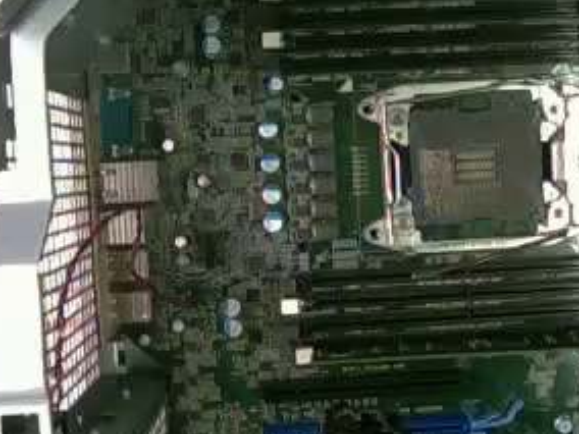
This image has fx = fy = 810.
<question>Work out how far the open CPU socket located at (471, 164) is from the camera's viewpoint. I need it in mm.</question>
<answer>354 millimeters or so.</answer>
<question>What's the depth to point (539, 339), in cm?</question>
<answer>Approximately 35.5 centimeters.</answer>
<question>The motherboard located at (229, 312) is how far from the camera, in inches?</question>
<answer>Somewhere near 14.0 inches.</answer>
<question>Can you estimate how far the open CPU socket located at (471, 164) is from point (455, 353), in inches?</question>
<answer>Straight line: 3.3 inches.</answer>
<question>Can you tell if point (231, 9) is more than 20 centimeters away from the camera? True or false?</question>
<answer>true</answer>
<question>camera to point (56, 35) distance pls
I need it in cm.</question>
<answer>Close to 22.9 centimeters.</answer>
